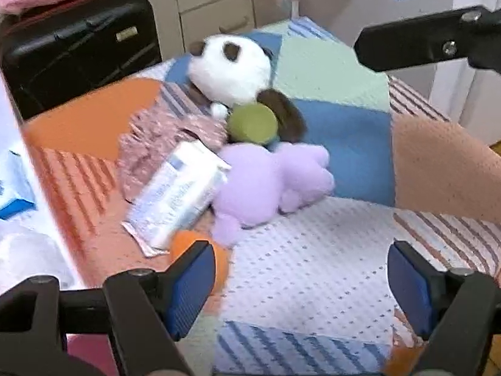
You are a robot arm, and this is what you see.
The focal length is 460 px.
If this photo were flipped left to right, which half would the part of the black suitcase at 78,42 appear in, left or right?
Right
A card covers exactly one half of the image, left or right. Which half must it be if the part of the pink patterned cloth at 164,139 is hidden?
Left
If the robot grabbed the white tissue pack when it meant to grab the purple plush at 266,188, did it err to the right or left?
Left
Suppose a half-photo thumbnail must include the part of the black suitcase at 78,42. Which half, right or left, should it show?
Left
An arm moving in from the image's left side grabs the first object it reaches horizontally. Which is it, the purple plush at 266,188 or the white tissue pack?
The white tissue pack
